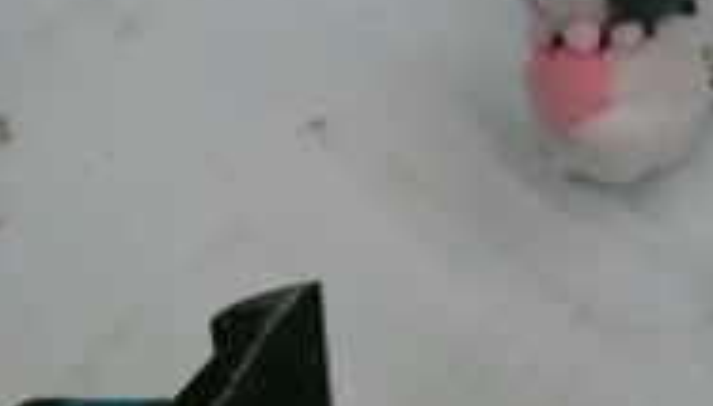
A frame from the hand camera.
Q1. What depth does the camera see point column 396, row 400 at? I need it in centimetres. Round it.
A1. 24 cm

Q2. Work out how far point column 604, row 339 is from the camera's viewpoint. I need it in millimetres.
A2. 225 mm

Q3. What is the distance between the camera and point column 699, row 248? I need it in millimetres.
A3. 230 mm

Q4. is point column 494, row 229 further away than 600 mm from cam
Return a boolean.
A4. False

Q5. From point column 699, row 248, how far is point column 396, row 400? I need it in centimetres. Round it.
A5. 10 cm

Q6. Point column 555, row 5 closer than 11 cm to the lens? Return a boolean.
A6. False

